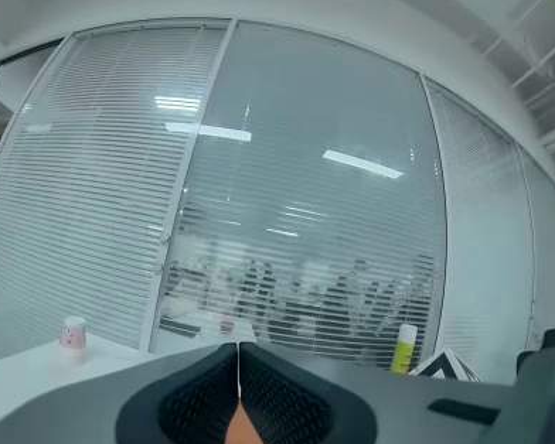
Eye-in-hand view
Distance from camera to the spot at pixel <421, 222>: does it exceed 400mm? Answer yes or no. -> Yes
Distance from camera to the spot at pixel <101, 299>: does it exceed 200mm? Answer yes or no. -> Yes
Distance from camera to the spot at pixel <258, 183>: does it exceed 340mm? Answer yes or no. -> Yes
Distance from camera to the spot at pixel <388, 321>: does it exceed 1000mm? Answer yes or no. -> No
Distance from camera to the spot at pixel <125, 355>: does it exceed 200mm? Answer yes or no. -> Yes
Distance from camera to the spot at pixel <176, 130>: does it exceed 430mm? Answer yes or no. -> Yes
